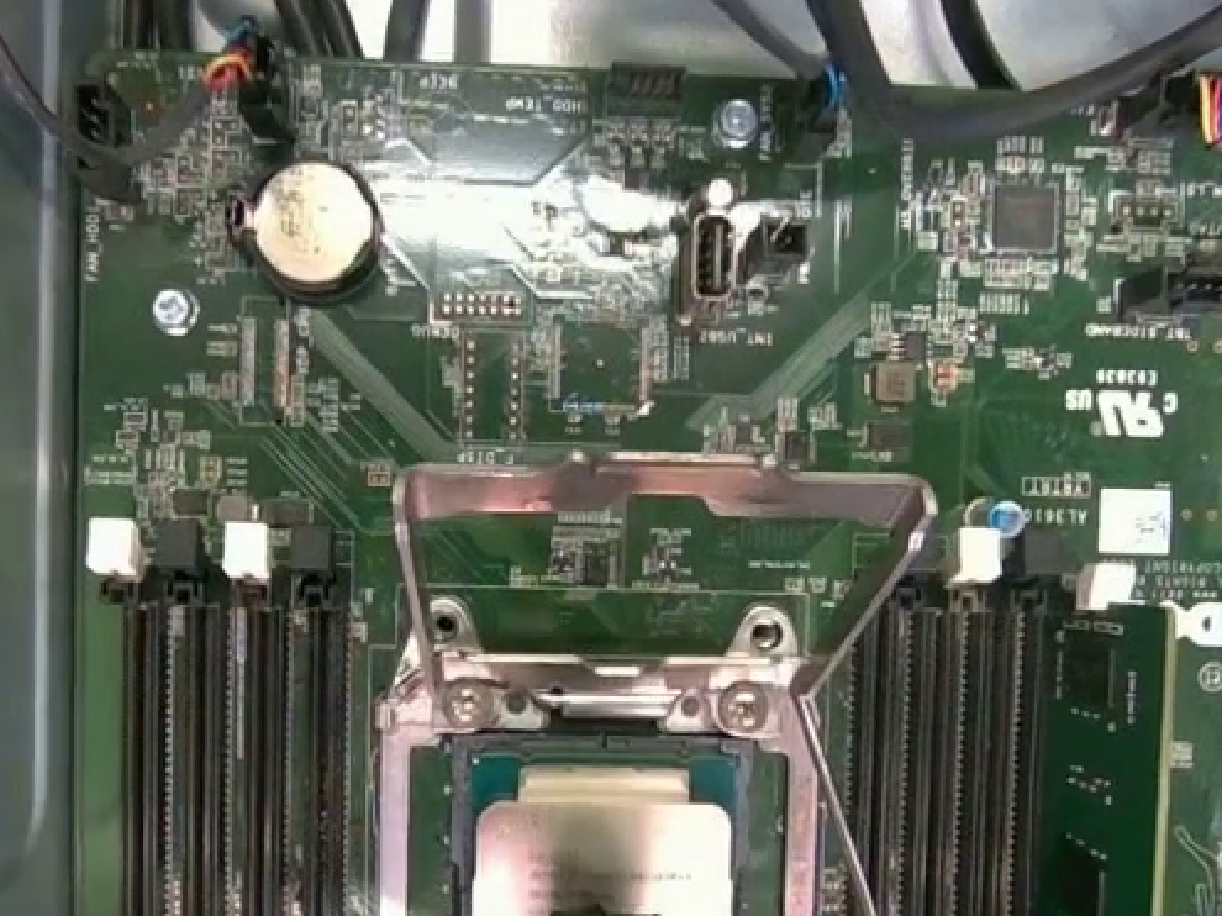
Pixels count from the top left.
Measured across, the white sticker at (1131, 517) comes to 0.5 inches.
